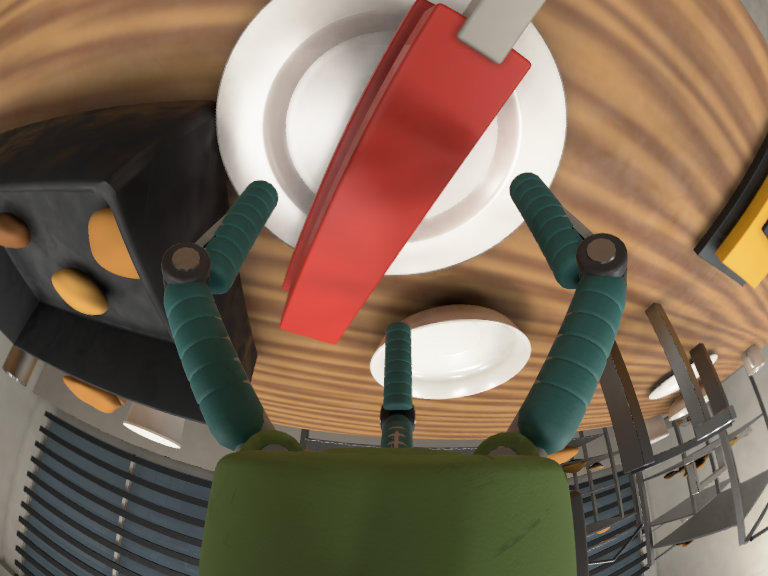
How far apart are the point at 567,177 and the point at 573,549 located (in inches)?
10.64

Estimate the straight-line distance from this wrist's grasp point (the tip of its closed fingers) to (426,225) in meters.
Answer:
0.141

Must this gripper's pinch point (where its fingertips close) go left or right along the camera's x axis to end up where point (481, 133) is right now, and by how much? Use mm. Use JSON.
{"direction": "right", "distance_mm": 36}

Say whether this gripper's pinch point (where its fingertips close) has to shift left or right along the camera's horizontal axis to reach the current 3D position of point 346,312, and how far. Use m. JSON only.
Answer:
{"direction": "left", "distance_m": 0.028}

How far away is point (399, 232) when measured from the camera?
150 mm

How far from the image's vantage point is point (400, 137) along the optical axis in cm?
11.5

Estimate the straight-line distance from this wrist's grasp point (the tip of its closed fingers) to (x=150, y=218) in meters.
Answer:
0.134

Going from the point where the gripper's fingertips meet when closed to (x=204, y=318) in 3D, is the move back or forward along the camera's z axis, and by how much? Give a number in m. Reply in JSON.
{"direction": "back", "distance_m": 0.065}

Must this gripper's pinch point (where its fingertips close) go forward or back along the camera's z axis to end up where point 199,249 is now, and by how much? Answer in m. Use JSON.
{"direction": "back", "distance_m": 0.056}

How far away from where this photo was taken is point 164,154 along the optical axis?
5.17 inches

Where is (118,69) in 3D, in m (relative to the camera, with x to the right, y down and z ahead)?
(-0.220, -0.181, 0.142)

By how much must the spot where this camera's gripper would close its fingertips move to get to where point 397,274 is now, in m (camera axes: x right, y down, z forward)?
(0.008, 0.005, 0.165)

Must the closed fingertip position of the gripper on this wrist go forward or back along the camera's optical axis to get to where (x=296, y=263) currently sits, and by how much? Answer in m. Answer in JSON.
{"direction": "forward", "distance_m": 0.090}

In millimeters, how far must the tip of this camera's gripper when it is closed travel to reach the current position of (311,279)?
66

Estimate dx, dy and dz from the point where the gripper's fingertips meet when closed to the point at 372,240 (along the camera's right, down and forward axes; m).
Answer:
(-0.010, -0.006, 0.025)

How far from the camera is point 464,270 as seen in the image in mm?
312

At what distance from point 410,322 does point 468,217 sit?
127 millimetres

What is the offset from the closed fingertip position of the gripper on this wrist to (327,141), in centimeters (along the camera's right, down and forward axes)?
(-4.7, -9.0, 8.1)

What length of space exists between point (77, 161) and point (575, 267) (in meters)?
0.230

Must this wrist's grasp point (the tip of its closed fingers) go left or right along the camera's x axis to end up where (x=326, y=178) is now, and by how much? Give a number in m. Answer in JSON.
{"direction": "left", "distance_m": 0.038}
